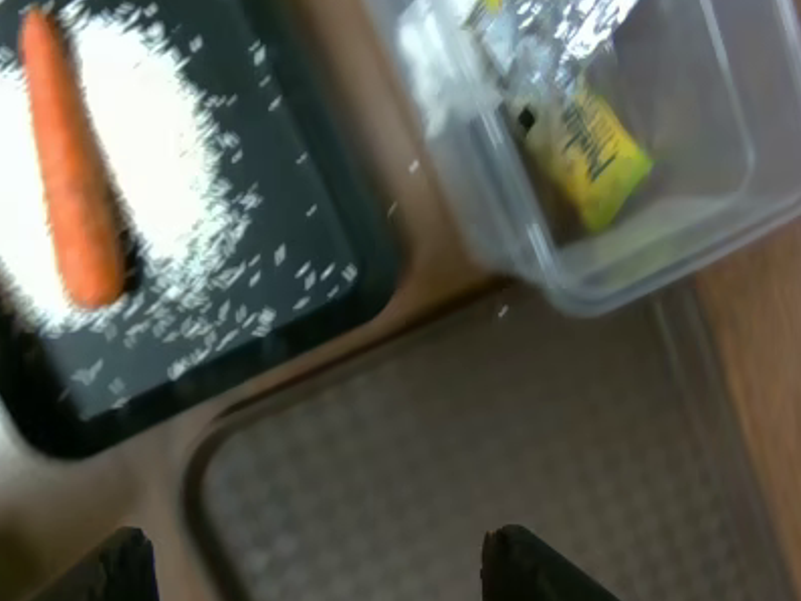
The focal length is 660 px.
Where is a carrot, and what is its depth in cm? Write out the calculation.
Pixel: (81, 220)
Endpoints: (48, 16), (98, 306)
Span in pixels = √((98 − 48)² + (306 − 16)²) = 294 px
Physical span ≈ 13.3 cm
Distance from the camera = focal length × physical span / span in pixels = 660 × 13.3 / 294 = 29.9 cm
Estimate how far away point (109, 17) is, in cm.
30.5
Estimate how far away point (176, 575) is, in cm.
34.6
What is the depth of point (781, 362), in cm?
38.1
